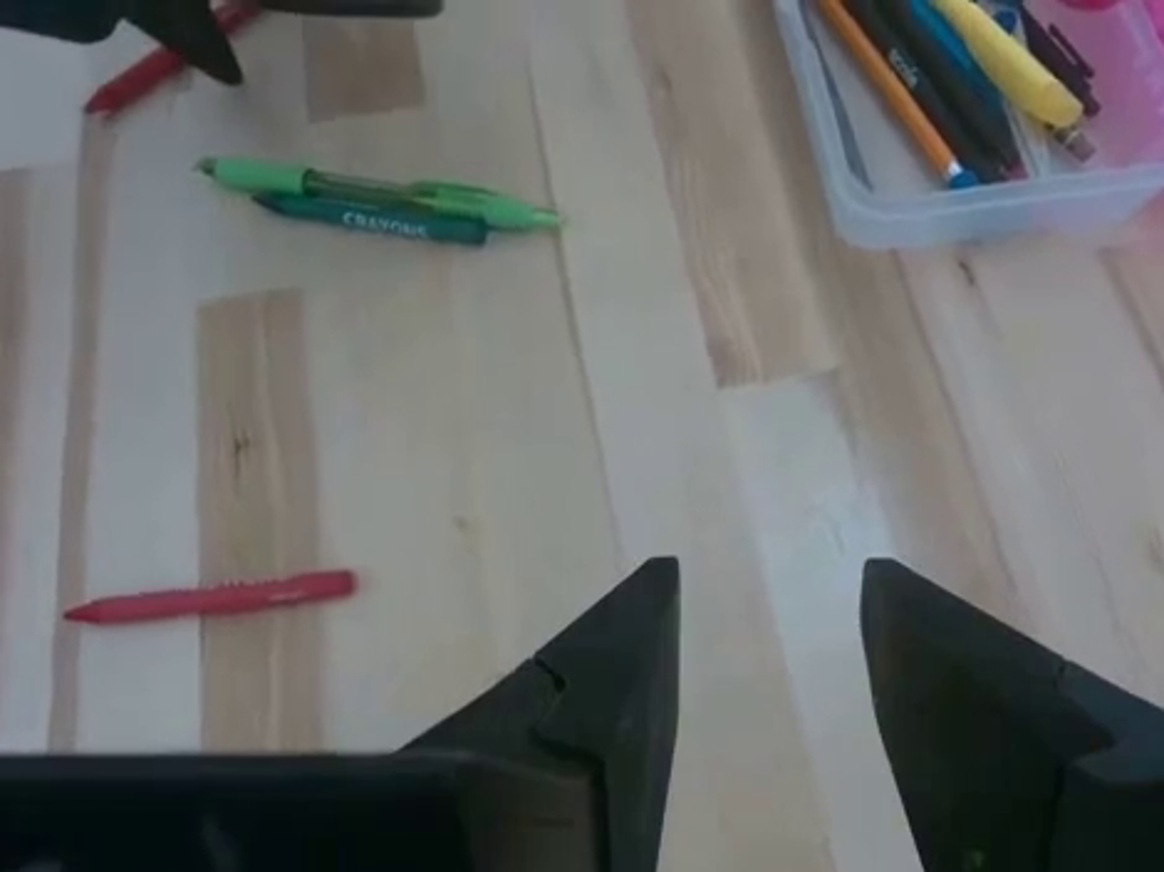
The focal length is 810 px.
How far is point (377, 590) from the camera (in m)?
0.255
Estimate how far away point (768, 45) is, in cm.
33.7
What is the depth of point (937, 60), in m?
0.313
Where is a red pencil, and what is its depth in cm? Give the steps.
Location: (310, 585)
Opposite edges: (65, 617), (355, 583)
Size in the image = sqrt((355 - 65)^2 + (617 - 583)^2) = 292 px
True size: about 9.0 cm
Distance = focal length * true size / size in the image = 810 * 9.0 / 292 = 25.0 cm
